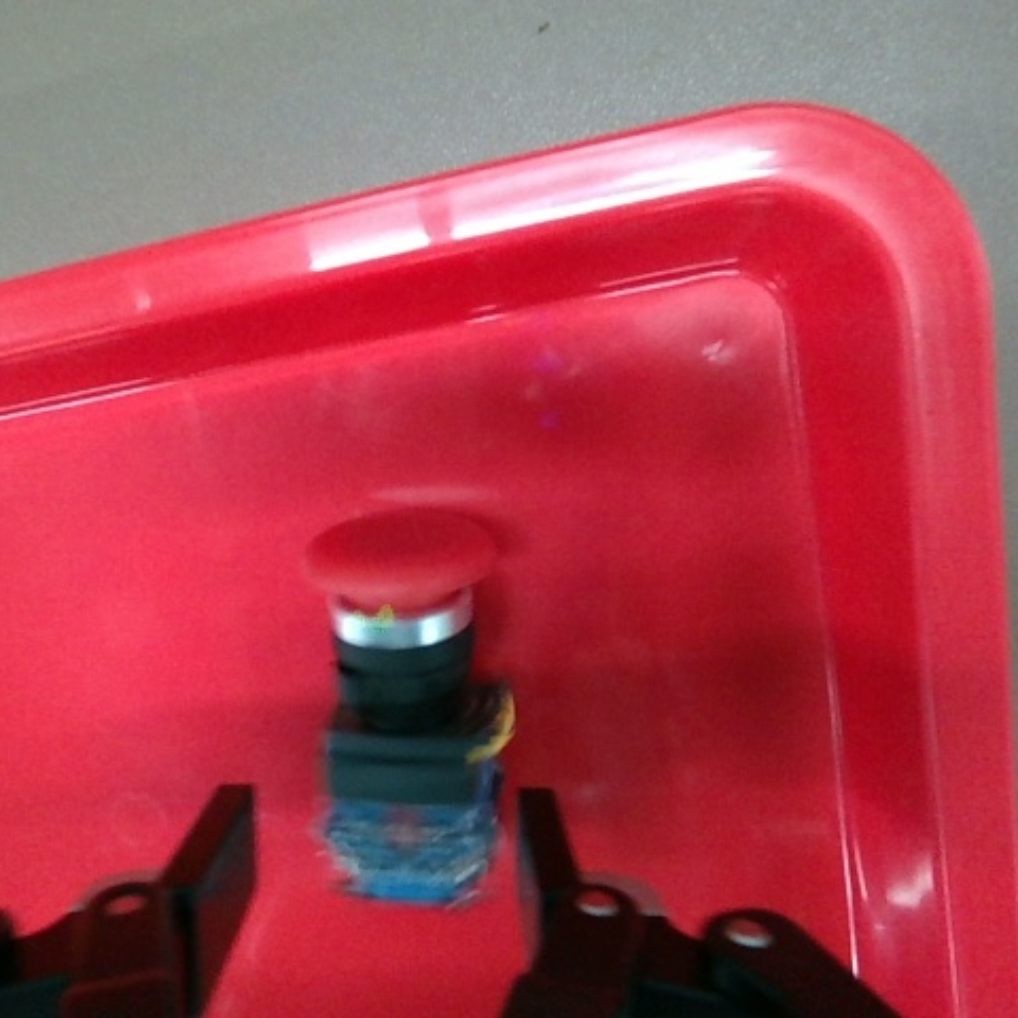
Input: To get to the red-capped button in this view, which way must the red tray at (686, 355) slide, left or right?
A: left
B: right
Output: A: left
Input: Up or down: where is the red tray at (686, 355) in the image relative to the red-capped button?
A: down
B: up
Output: B: up
